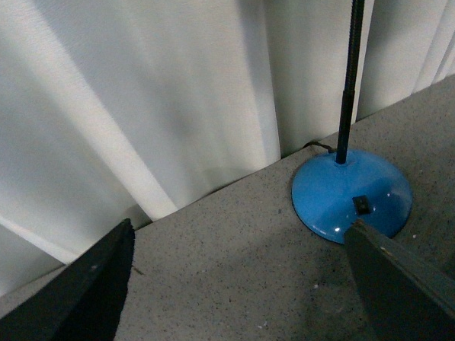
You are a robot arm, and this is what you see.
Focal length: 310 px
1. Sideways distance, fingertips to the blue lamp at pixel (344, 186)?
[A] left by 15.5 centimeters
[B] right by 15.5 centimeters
[B]
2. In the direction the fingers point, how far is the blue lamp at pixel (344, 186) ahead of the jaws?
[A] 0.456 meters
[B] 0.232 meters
[B]
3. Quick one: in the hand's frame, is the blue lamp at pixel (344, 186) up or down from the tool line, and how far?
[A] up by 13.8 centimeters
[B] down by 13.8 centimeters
[B]
